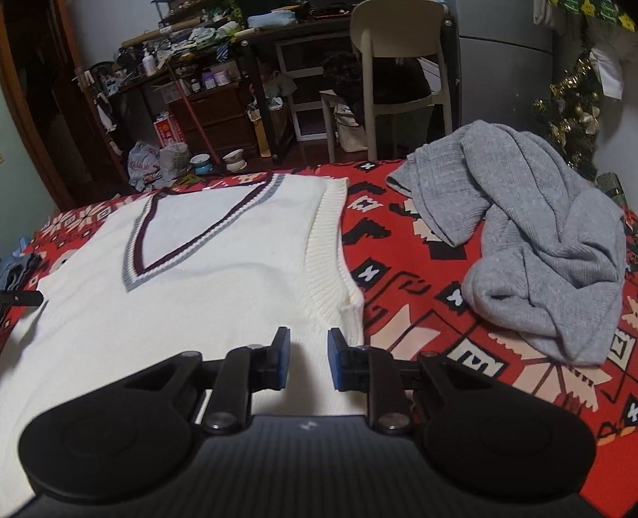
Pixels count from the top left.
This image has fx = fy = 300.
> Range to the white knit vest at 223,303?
20.5 cm
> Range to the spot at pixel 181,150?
162.4 cm
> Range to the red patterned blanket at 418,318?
17.0 cm
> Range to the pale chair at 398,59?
66.5 cm
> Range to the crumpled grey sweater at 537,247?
17.1 cm
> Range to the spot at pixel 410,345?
15.9 cm
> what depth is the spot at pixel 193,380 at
7.4 cm
